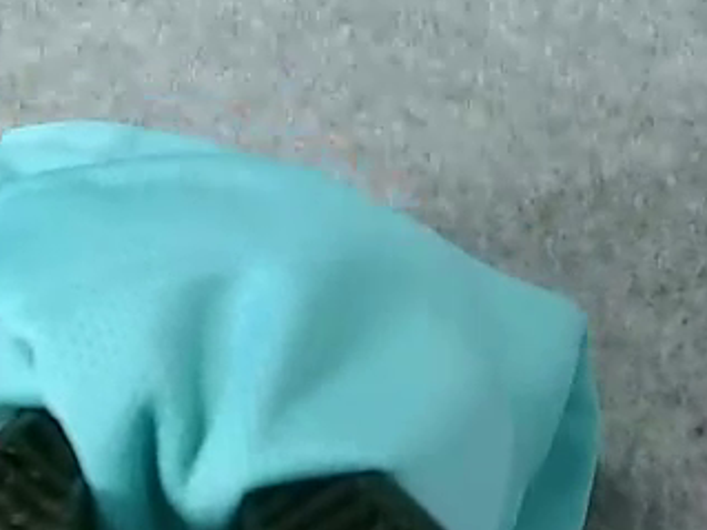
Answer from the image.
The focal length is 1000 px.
Q: Tell me how far into the scene the teal shirt at (275, 333) sits, measured from the camera. [cm] Number only.
A: 12.2
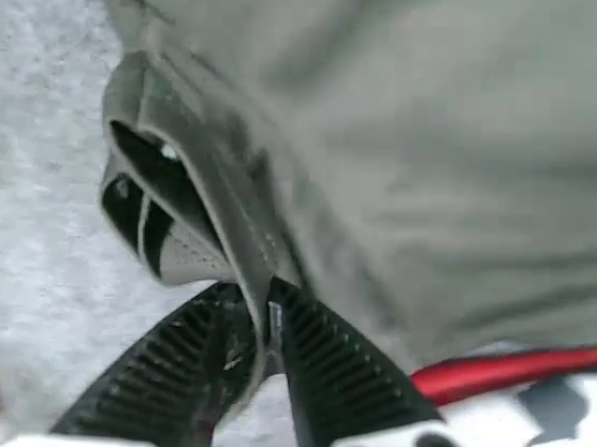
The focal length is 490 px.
Q: Tell me how far into the scene the spot at pixel (4, 18) sits, measured from the camera. [cm] Number only.
A: 13.6
